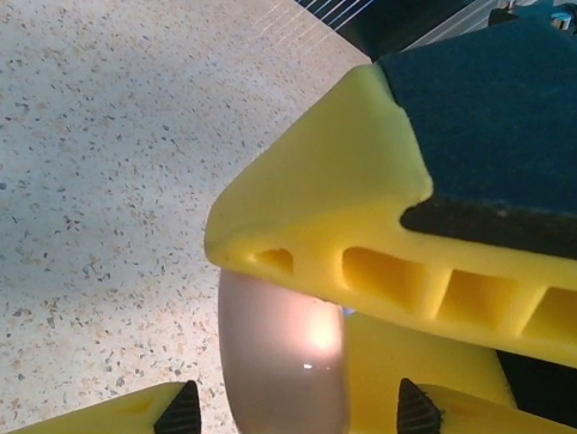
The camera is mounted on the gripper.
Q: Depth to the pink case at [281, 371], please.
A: 7.1 centimetres
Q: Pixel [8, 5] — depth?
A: 22.8 centimetres
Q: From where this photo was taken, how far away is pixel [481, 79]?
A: 6.9 centimetres
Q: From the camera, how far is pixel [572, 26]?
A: 13.4 centimetres
